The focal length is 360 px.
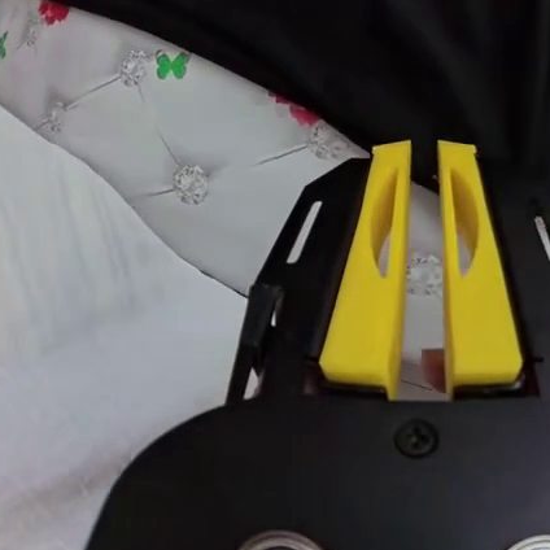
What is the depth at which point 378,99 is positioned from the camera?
0.22m

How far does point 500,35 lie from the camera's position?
0.552ft

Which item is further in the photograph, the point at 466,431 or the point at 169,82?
the point at 169,82

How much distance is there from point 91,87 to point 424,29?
308 millimetres

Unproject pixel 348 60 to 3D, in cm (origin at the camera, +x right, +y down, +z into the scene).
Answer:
(4.3, -14.5, 21.7)

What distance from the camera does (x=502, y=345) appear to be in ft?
0.20

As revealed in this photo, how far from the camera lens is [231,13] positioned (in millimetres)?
239

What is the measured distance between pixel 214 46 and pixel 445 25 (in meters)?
0.18

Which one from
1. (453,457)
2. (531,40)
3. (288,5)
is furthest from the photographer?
(288,5)

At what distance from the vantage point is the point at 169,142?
0.29 metres

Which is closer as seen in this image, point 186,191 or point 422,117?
point 422,117

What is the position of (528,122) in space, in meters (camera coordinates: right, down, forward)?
(0.160, -0.092, 0.179)

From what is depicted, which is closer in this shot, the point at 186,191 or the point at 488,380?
the point at 488,380

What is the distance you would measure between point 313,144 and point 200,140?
0.310 feet

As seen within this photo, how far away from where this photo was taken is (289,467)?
0.05m

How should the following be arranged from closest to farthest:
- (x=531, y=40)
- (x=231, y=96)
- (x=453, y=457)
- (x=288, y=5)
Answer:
(x=453, y=457) < (x=531, y=40) < (x=288, y=5) < (x=231, y=96)

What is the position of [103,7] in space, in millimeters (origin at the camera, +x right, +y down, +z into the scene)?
(-190, -232, 286)

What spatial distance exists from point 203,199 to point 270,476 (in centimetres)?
26.6

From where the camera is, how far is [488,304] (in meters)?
0.07

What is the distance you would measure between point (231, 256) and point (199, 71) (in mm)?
149

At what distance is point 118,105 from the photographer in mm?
306

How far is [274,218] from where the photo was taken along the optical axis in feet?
0.92

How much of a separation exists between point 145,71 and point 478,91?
27.4cm
